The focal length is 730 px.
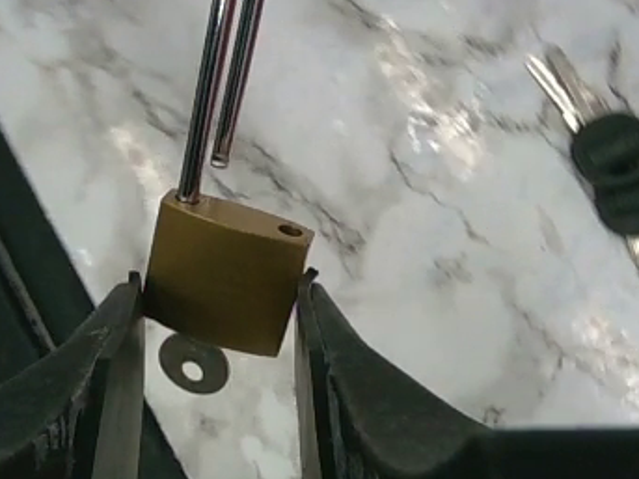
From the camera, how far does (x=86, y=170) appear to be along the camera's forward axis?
1.086 feet

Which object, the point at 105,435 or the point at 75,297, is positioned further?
the point at 75,297

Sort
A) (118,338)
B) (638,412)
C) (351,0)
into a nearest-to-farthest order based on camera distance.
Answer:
(118,338), (638,412), (351,0)

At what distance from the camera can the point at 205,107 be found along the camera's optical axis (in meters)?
0.133

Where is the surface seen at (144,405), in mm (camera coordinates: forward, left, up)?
(323, 78, -73)

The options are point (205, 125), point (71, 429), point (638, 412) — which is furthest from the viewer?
point (638, 412)

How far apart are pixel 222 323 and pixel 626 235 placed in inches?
8.00

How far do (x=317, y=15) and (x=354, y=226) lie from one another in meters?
0.094

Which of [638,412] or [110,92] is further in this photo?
[110,92]

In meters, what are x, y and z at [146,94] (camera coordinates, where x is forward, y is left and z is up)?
(0.328, 0.080, 0.067)

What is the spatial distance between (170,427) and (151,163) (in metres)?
0.117

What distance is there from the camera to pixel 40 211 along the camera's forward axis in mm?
335

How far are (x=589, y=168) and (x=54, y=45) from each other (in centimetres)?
24.3

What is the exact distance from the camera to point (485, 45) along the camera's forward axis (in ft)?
1.004

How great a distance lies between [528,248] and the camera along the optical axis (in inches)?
11.82

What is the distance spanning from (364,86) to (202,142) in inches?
7.36

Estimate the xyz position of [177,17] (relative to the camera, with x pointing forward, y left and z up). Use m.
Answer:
(0.327, 0.065, 0.102)

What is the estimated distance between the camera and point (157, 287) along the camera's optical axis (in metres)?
0.141

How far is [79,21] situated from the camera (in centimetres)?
33.5

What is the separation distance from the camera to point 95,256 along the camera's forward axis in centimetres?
32.8

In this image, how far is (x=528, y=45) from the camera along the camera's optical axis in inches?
11.95

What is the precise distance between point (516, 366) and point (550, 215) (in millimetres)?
61

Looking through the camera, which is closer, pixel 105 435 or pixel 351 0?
pixel 105 435
